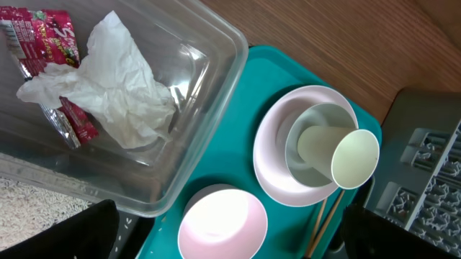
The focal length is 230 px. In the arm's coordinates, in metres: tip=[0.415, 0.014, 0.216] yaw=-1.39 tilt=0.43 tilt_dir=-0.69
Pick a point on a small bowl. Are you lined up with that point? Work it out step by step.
Small bowl: pixel (223, 227)
Going straight down, the gripper lands at: (173, 126)
Error right in the image ≈ 0.065 m
Error up in the image ≈ -0.151 m
Image right, in the arm's axes = (cos(yaw), sin(yaw)) = (cos(-1.39), sin(-1.39)) = (0.180, -0.984)
Image up, in the arm's axes = (-sin(yaw), cos(yaw)) = (0.984, 0.180)
Move = error right × image right + error up × image up = 0.065 × (0.180, -0.984) + (-0.151) × (0.984, 0.180) = (-0.137, -0.091) m
Goal = tip + move = (0.415, 0.014) + (-0.137, -0.091) = (0.278, -0.077) m
Distance to move = √((-0.137)² + (-0.091)²) = 0.164 m
Lined up (within 0.02 m)? 0.164 ≥ 0.02, so no
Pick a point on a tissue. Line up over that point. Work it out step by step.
Tissue: pixel (111, 86)
Going straight down, the gripper lands at: (173, 126)
Error right in the image ≈ -0.064 m
Error up in the image ≈ 0.050 m
Image right, in the arm's axes = (cos(yaw), sin(yaw)) = (cos(-1.39), sin(-1.39)) = (0.180, -0.984)
Image up, in the arm's axes = (-sin(yaw), cos(yaw)) = (0.984, 0.180)
Move = error right × image right + error up × image up = -0.064 × (0.180, -0.984) + 0.050 × (0.984, 0.180) = (0.038, 0.072) m
Goal = tip + move = (0.415, 0.014) + (0.038, 0.072) = (0.453, 0.086) m
Distance to move = √(0.038² + 0.072²) = 0.081 m
Already lined up (within 0.02 m)? 0.081 ≥ 0.02, so no
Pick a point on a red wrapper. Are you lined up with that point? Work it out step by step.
Red wrapper: pixel (39, 31)
Going straight down, the gripper lands at: (173, 126)
Error right in the image ≈ -0.122 m
Error up in the image ≈ 0.101 m
Image right, in the arm's axes = (cos(yaw), sin(yaw)) = (cos(-1.39), sin(-1.39)) = (0.180, -0.984)
Image up, in the arm's axes = (-sin(yaw), cos(yaw)) = (0.984, 0.180)
Move = error right × image right + error up × image up = -0.122 × (0.180, -0.984) + 0.101 × (0.984, 0.180) = (0.077, 0.138) m
Goal = tip + move = (0.415, 0.014) + (0.077, 0.138) = (0.492, 0.152) m
Distance to move = √(0.077² + 0.138²) = 0.158 m
Lined up (within 0.02 m)? 0.158 ≥ 0.02, so no
